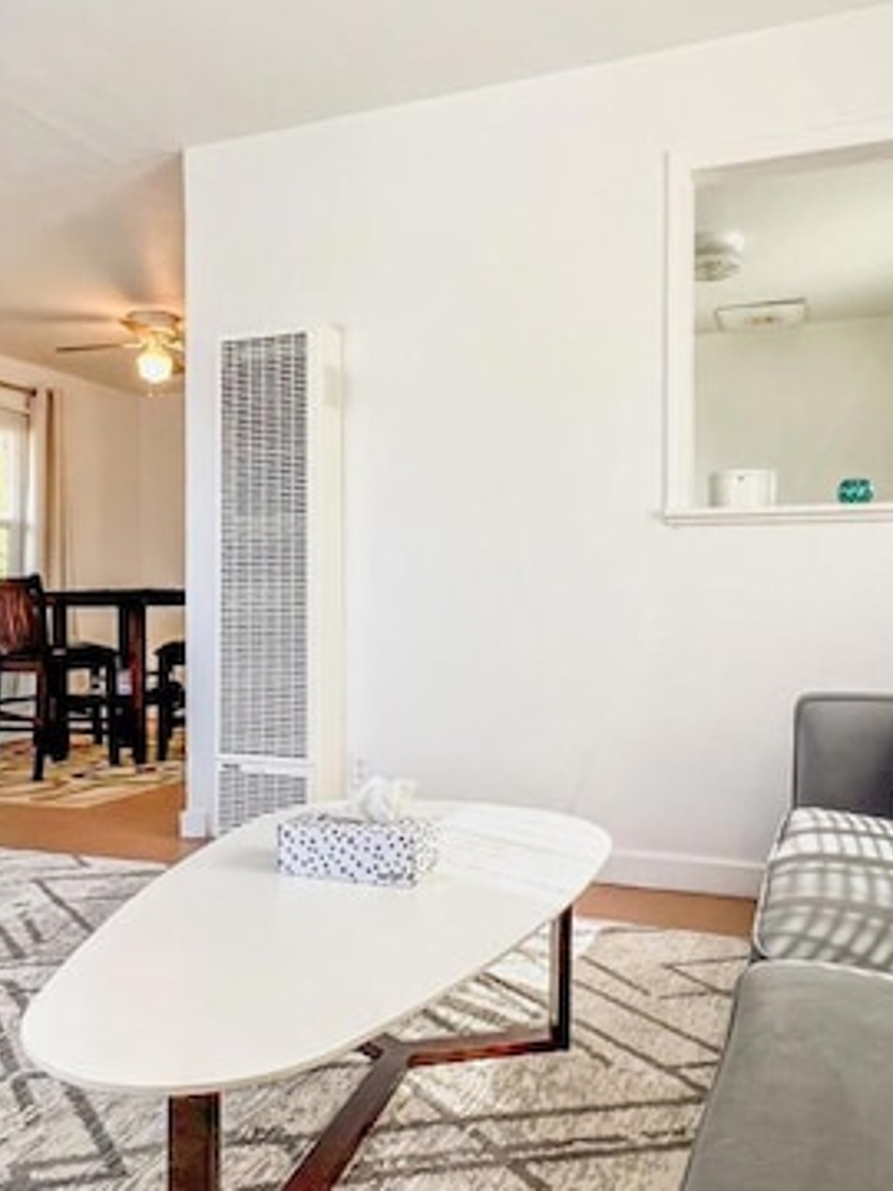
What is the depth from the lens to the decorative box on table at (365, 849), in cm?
150.0
